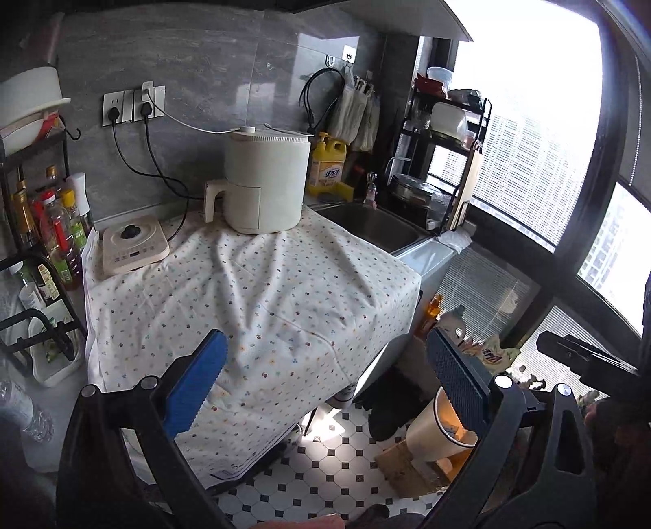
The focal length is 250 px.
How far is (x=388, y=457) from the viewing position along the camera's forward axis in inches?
32.11

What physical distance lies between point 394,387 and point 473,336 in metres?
0.545

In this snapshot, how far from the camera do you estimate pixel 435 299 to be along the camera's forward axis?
3.539 ft

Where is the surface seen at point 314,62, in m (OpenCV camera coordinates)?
(-0.037, -0.691, 0.670)

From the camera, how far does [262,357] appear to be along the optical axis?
0.341m

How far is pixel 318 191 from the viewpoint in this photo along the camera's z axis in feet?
3.056

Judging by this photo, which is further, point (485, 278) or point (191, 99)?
point (485, 278)

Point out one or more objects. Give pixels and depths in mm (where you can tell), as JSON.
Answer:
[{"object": "sink", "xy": [374, 228], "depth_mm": 975}, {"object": "yellow detergent bottle", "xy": [328, 165], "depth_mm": 894}, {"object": "white air fryer", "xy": [265, 183], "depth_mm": 552}, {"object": "white dotted cloth", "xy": [252, 297], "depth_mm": 444}, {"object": "small induction cooker", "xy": [134, 244], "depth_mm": 462}, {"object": "clear plastic bottle", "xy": [20, 407]}]

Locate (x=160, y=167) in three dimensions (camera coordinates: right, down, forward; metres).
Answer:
(-0.455, -0.258, 0.549)

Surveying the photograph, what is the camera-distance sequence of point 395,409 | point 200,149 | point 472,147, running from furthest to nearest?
point 395,409
point 472,147
point 200,149

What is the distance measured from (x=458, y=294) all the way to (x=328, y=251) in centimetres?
79.6

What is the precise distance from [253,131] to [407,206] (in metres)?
0.625

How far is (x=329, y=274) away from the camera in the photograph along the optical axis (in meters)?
0.547

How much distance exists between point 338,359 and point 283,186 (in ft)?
1.342

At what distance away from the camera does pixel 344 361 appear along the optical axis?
46.4 cm

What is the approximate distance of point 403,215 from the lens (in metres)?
0.927

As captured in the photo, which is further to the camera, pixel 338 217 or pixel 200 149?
pixel 338 217

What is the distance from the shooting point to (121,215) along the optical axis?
1.714 ft
